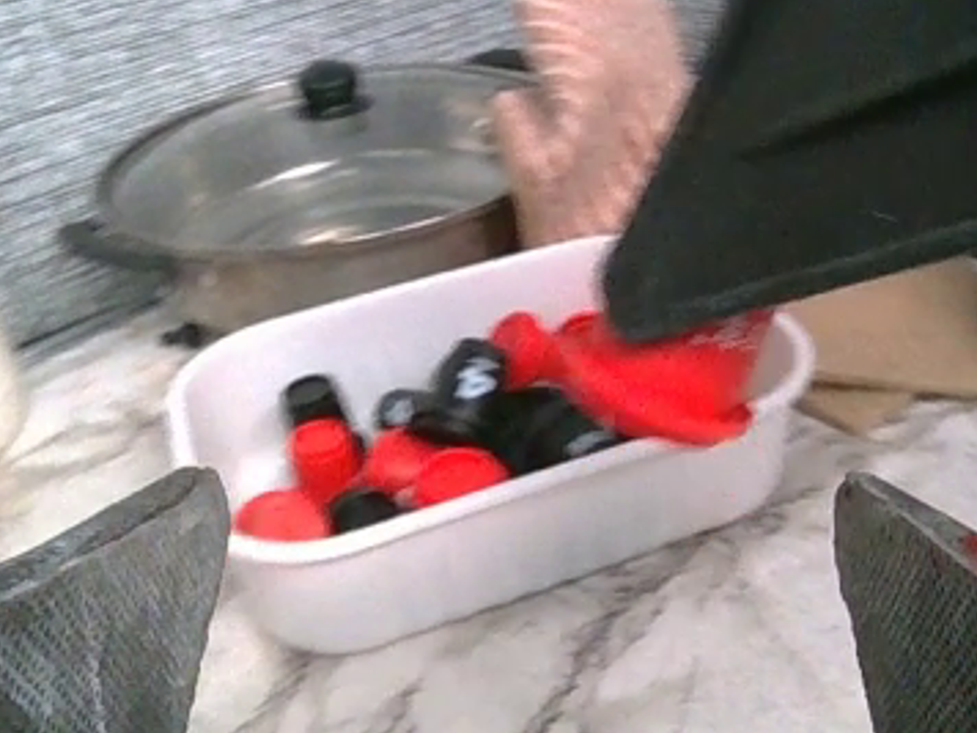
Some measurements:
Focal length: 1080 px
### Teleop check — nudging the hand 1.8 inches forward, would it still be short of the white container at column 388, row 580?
yes

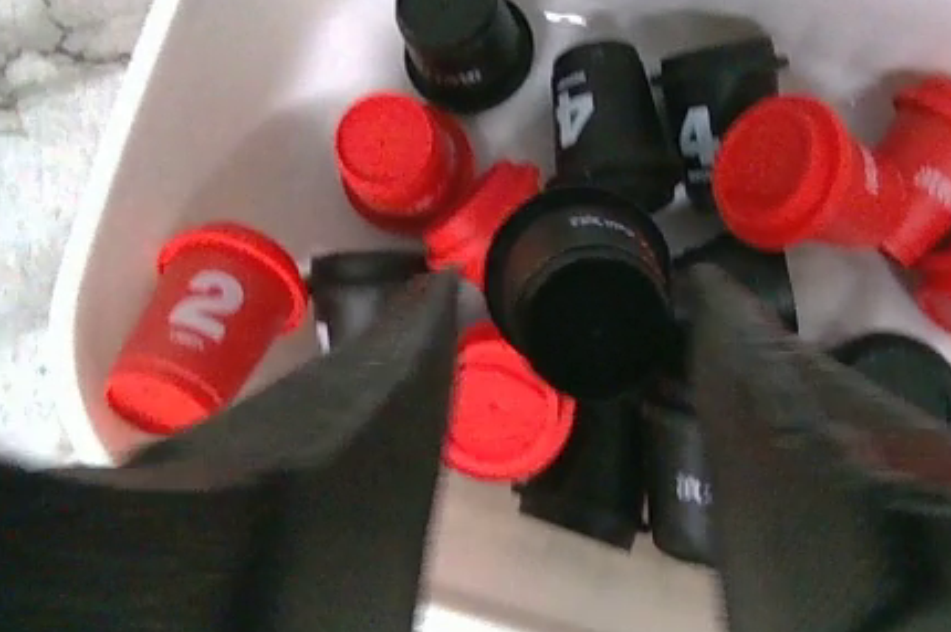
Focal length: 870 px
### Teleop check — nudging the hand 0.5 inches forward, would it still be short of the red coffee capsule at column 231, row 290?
yes

